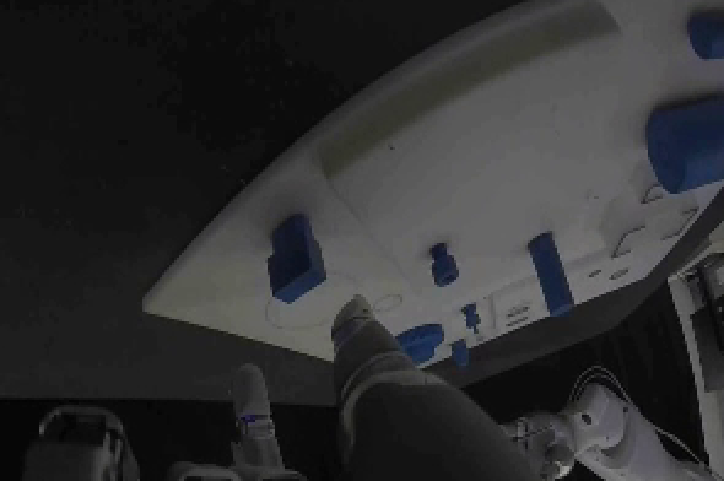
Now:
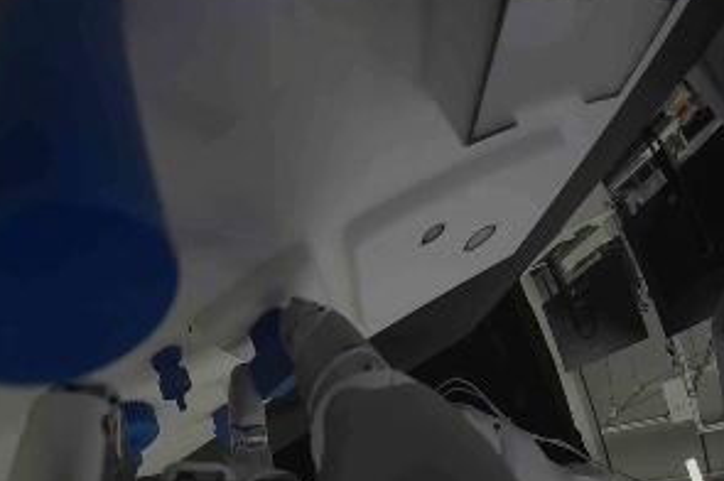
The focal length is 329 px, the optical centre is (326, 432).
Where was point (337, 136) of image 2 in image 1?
[565, 244]
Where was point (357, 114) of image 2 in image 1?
[573, 239]
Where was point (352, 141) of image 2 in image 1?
[569, 245]
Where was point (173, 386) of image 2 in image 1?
[473, 320]
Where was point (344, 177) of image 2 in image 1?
[563, 254]
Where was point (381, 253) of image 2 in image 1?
[569, 280]
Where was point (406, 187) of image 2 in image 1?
[584, 255]
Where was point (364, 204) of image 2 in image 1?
[566, 261]
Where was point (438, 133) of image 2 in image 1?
[600, 240]
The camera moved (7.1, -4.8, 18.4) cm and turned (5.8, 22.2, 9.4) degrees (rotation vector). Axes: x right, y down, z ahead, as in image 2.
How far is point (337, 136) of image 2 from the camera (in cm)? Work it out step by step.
In image 1: (565, 244)
Lens distortion: too large to triangulate
Estimated depth ≈ 7.7 cm
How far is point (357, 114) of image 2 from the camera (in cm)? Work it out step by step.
In image 1: (573, 239)
Lens distortion: too large to triangulate
Estimated depth ≈ 7.2 cm
